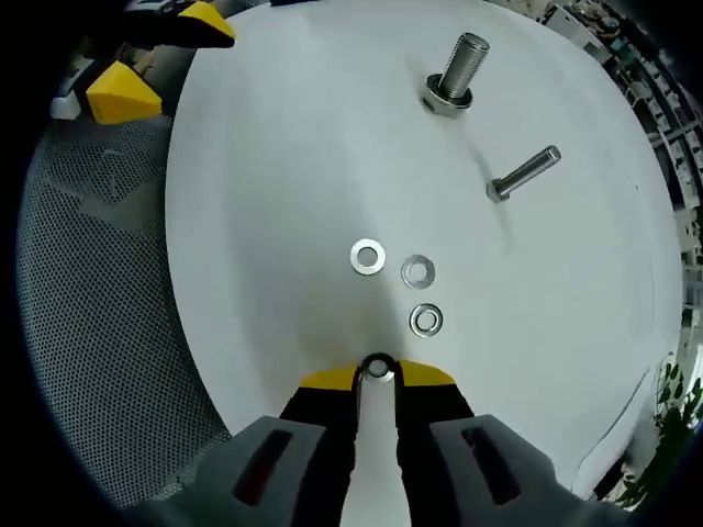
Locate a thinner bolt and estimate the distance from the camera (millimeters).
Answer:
(525, 174), 101 millimeters

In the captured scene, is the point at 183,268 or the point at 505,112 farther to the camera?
the point at 505,112

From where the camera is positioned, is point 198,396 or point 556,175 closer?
point 198,396

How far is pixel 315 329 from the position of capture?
12.2 centimetres

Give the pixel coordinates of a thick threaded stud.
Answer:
(456, 71)

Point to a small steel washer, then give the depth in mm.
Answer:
(378, 367), 122 mm

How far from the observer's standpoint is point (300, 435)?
52mm

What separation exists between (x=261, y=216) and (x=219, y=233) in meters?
0.03

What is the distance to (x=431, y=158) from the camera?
0.14m

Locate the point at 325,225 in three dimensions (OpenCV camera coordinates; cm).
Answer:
(-2.2, -2.0, 12.8)

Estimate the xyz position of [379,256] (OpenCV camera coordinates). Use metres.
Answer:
(0.008, -0.003, 0.127)

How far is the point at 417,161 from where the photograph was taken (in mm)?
135

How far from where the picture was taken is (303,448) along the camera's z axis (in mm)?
46

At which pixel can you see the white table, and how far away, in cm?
[286,165], 13.1 cm

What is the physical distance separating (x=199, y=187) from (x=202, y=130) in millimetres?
58

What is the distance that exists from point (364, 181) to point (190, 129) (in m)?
0.17

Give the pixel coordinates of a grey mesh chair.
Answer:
[99, 329]

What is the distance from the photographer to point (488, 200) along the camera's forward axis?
0.14 m

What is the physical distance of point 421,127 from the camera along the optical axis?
0.14 m

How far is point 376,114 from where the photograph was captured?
137 millimetres

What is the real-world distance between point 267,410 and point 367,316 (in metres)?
0.09

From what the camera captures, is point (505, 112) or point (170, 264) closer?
point (170, 264)
